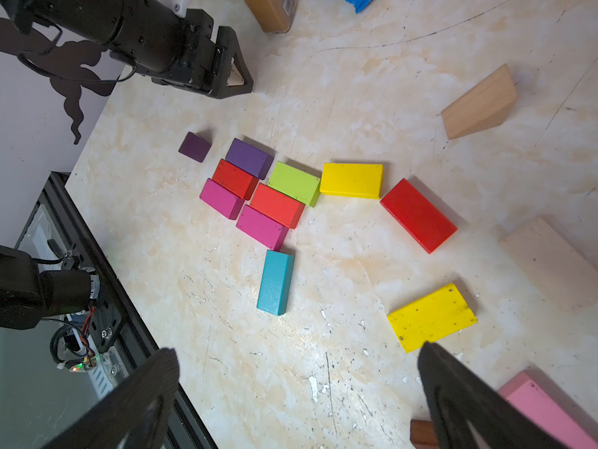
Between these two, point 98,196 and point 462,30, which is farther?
point 98,196

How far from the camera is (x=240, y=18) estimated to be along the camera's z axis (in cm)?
37.0

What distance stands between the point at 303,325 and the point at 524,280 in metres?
0.196

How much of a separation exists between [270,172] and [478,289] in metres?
0.239

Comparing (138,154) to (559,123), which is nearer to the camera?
(559,123)

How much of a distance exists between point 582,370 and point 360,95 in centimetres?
28.1

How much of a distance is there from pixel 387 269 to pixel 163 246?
0.316 meters

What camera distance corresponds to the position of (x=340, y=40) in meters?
0.296

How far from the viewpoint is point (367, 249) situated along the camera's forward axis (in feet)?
0.830

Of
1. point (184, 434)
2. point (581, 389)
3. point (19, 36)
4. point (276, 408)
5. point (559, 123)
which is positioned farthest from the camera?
point (19, 36)

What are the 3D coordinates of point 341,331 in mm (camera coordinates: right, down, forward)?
(42, 99, 254)

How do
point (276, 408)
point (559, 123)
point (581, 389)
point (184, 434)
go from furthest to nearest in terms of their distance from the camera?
1. point (184, 434)
2. point (276, 408)
3. point (559, 123)
4. point (581, 389)

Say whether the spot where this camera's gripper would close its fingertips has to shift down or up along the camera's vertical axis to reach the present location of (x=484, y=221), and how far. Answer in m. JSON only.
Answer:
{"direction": "up", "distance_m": 0.050}

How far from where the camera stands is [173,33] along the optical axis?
0.781 ft

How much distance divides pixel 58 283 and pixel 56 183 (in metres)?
0.298

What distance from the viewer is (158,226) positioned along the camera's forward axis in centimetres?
38.6

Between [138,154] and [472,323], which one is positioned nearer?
[472,323]

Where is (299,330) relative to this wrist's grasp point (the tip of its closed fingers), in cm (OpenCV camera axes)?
(0.1, 5.7, 17.5)

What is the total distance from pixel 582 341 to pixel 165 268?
17.32 inches

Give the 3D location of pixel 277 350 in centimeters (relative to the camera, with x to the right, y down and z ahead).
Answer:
(-2.4, 12.8, 28.0)

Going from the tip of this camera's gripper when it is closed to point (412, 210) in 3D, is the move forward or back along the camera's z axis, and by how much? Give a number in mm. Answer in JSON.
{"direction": "forward", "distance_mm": 130}

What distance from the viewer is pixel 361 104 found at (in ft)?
0.900

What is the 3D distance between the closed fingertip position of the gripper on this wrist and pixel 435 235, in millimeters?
172

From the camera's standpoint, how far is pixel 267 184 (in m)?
0.311

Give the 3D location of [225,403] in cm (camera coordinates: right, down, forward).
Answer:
(-8.6, 19.3, 29.8)

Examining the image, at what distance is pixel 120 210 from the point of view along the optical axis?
0.432m

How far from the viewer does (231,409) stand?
294mm
